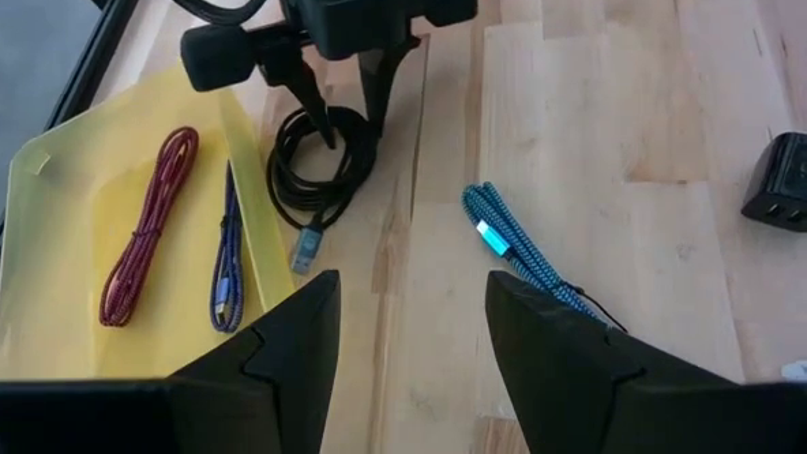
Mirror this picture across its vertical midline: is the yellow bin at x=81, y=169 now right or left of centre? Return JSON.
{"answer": "right"}
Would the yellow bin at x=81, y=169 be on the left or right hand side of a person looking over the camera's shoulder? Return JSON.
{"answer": "left"}
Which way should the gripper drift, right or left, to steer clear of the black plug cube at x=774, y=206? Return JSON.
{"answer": "left"}
